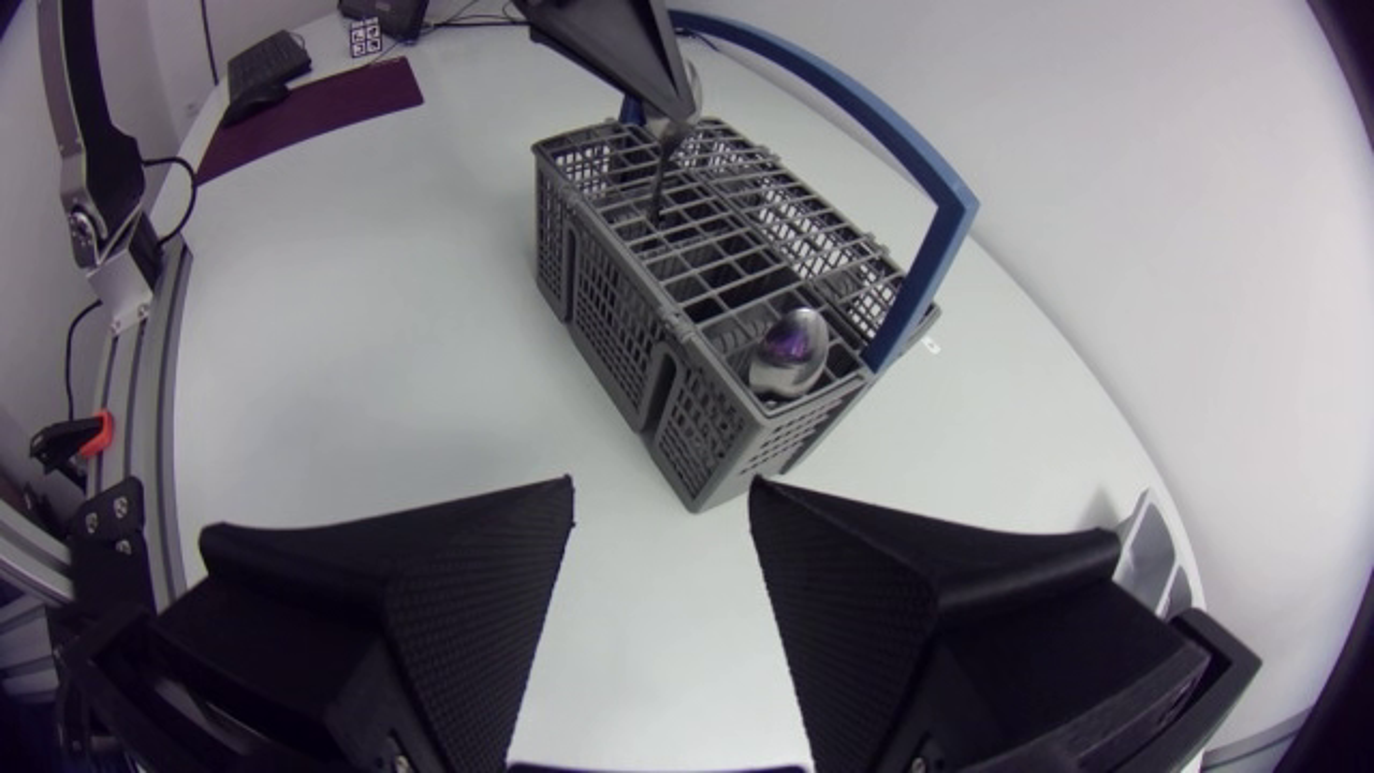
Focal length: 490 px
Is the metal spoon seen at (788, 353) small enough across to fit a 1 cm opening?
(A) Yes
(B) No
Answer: B
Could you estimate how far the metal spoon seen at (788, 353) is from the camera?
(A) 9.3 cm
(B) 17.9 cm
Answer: B
